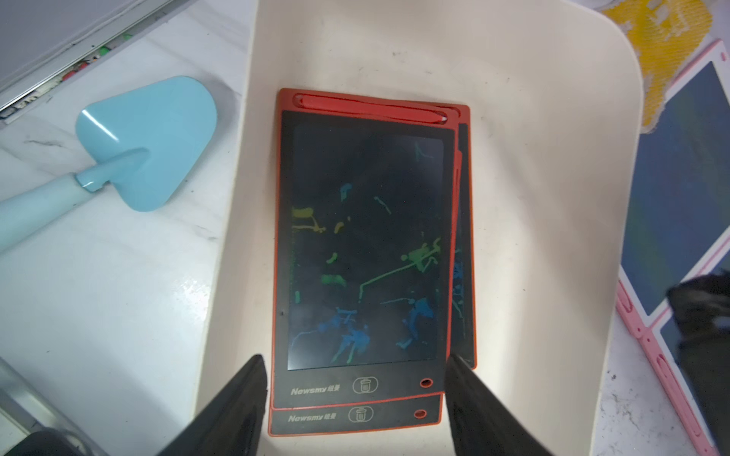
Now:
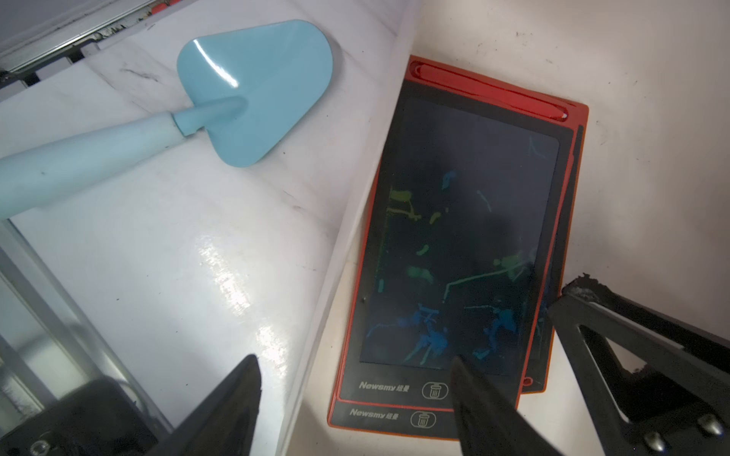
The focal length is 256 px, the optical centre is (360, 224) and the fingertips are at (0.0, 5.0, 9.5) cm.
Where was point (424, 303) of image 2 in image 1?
[341, 306]
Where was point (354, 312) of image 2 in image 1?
[275, 325]
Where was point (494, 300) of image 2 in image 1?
[407, 292]
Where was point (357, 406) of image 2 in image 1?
[294, 412]
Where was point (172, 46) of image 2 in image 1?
[71, 113]
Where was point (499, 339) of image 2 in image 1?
[419, 327]
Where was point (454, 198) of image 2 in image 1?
[353, 207]
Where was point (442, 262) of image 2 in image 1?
[352, 266]
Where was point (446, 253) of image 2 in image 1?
[355, 257]
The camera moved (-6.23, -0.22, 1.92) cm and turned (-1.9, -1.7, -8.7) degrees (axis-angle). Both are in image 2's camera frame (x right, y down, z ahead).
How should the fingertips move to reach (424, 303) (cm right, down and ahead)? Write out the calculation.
In image 1: (341, 306)
Lens distortion: small
With the camera's turn undone = (341, 306) rotated by (1.9, 1.7, 8.7) degrees = (337, 293)
Disparity in x = 337 − 424 = -87 px
Pixels from centre = 337 − 360 = -23 px
Depth = (focal length × move right − pixels from centre × move ahead) / disparity = (256 × (-6.23) − (-23) × 1.92) / (-87) = (-1594.88 − (-44.16)) / (-87) = -1550.72 / (-87) = 17.8 cm
Right of the camera ≈ 4.4 cm
Down from the camera ≈ 5.1 cm
From the fingertips = (right, down, depth) − fingertips = (4.4, 5.1, 17.8) − (0.0, 5.0, 9.5) = (4.4, 0.1, 8.3) cm
Would closing now pinch that exact spot? no
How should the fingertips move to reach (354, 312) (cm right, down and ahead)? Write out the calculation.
In image 1: (275, 325)
Lens distortion: small
With the camera's turn undone = (275, 325) rotated by (1.9, 1.7, 8.7) degrees = (271, 301)
Disparity in x = 271 − 354 = -83 px
Pixels from centre = 271 − 360 = -89 px
Depth = (focal length × move right − pixels from centre × move ahead) / disparity = (256 × (-6.23) − (-89) × 1.92) / (-83) = (-1594.88 − (-170.88)) / (-83) = -1424 / (-83) = 17.2 cm
Right of the camera ≈ -0.4 cm
Down from the camera ≈ 5.5 cm
From the fingertips = (right, down, depth) − fingertips = (-0.4, 5.5, 17.2) − (0.0, 5.0, 9.5) = (-0.4, 0.5, 7.7) cm
Would closing now pinch that exact spot? no
